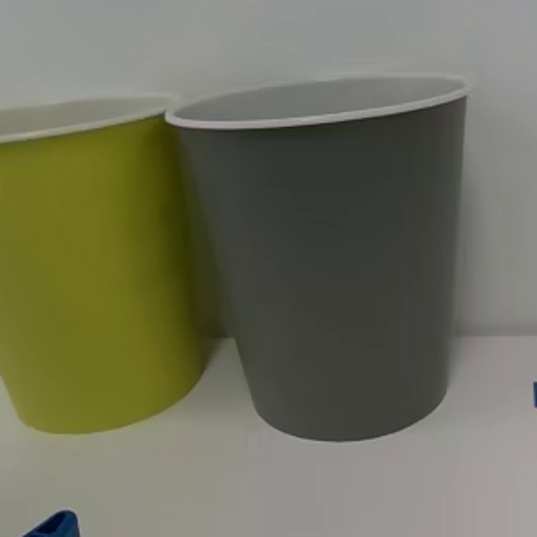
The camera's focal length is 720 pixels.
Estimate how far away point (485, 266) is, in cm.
61.0
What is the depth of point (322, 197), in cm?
42.1
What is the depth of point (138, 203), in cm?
52.1
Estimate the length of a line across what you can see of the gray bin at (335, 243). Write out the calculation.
True size ≈ 28.5 cm
Opposite edges: (316, 81), (352, 437)
Size in pixels = √((352 - 316)² + (437 - 81)²) = 358 px
